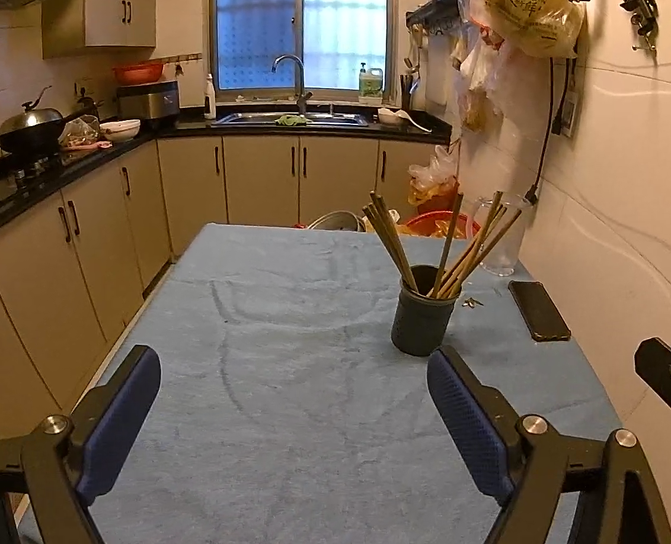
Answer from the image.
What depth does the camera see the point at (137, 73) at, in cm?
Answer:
157.8 centimeters
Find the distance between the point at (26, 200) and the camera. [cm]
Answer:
75.4 centimeters
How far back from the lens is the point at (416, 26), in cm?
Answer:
161.8 centimeters
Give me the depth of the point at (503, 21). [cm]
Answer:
57.7 centimeters
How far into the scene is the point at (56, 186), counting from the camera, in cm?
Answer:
88.3 centimeters
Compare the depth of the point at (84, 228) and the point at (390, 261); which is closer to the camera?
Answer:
the point at (390, 261)
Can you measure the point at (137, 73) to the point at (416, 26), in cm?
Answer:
157.4 centimeters
